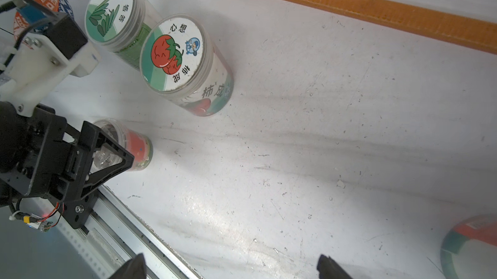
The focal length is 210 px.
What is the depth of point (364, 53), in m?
0.238
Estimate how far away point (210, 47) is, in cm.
21.5
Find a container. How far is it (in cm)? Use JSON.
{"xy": [185, 69], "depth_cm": 21.2}
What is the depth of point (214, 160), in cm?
28.4
